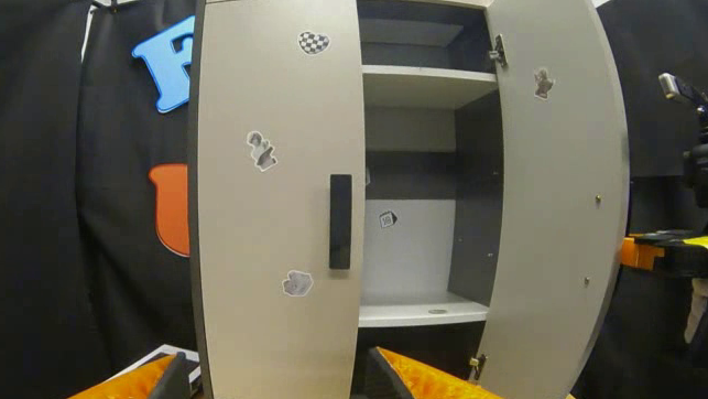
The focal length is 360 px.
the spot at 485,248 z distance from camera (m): 0.633
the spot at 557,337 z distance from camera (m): 0.352
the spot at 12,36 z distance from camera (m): 0.501
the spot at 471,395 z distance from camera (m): 0.102
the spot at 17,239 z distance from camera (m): 0.588
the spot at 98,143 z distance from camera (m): 0.831
